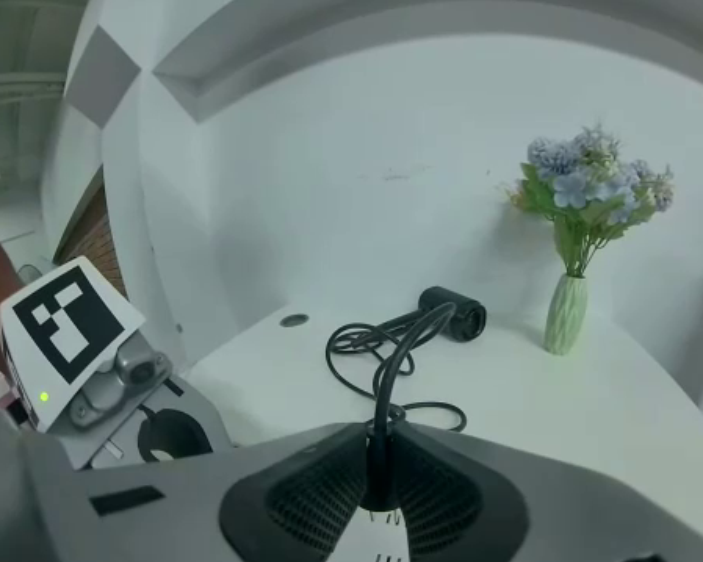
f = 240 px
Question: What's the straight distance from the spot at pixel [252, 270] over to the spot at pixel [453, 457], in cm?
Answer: 70.2 centimeters

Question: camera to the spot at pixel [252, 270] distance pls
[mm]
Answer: 678 millimeters

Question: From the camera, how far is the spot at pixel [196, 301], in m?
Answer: 0.667 meters

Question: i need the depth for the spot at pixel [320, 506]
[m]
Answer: 0.060 meters

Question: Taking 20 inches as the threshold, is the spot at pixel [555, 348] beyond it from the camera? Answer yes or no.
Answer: No

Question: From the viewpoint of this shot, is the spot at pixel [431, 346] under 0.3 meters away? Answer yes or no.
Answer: No

